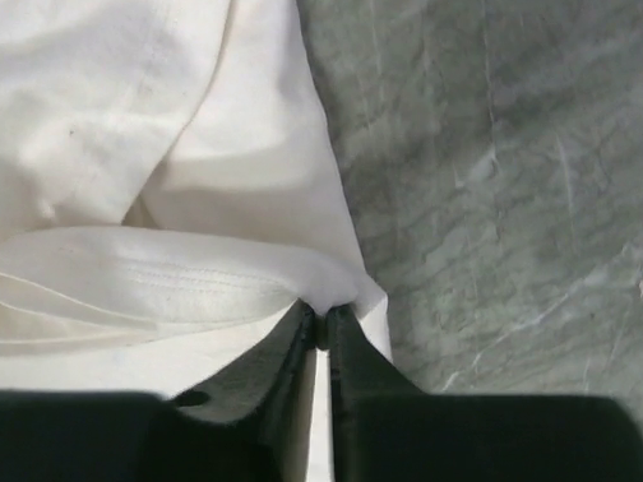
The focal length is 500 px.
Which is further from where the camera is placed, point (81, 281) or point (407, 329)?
point (407, 329)

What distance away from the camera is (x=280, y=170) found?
0.167 metres

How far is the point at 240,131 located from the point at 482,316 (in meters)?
0.121

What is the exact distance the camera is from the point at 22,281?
0.174 metres

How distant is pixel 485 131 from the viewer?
16.2 centimetres

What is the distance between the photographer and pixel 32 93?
15.4 centimetres

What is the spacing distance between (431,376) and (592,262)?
0.280ft

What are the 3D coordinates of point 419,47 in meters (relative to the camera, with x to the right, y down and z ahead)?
(0.030, -0.059, 0.151)

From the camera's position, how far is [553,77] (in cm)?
15.1

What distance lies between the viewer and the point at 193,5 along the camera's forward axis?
0.142 meters

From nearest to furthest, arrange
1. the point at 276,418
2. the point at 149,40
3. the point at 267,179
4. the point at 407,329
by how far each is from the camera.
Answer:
the point at 276,418
the point at 149,40
the point at 267,179
the point at 407,329

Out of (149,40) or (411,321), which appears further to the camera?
(411,321)

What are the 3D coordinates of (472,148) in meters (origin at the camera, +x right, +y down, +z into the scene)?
(0.051, -0.031, 0.166)

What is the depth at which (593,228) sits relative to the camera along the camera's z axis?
0.579 ft

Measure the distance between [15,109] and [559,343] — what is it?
21.7 cm

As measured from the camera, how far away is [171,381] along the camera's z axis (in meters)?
0.222

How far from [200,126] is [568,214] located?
130 millimetres

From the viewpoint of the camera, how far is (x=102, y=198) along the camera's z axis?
170 millimetres

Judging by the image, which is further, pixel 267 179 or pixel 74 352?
pixel 74 352

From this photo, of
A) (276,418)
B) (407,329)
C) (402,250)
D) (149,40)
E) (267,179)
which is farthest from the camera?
(407,329)

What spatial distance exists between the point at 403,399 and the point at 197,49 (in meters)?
0.138

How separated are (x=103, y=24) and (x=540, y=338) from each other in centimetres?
19.5

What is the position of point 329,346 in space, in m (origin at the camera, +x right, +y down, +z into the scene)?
(0.002, 0.021, 0.102)
